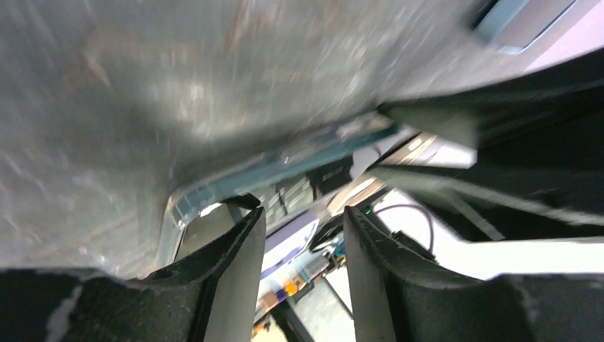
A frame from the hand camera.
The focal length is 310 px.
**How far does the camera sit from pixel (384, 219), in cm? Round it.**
55

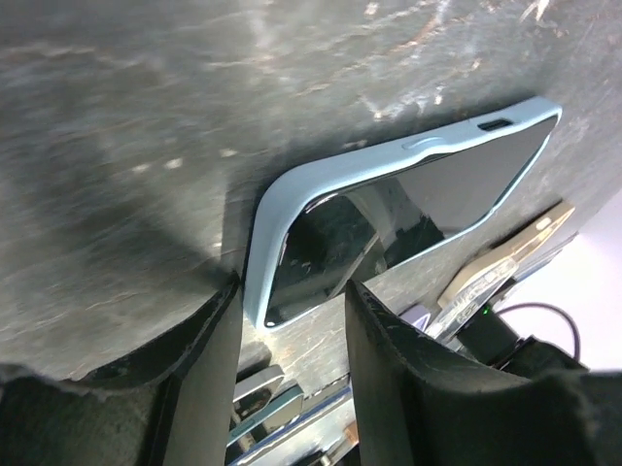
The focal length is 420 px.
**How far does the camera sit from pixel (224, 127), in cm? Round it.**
9

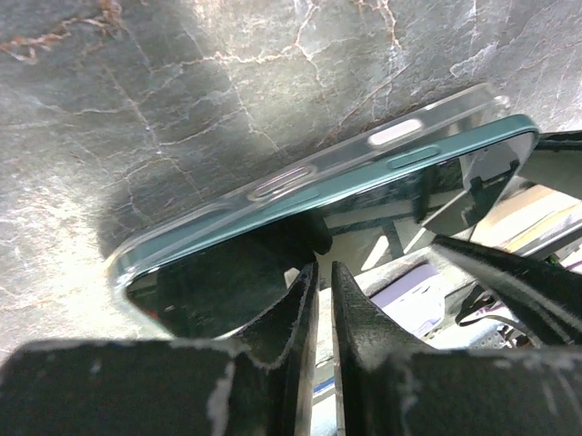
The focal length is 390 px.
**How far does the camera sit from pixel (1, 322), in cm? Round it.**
12

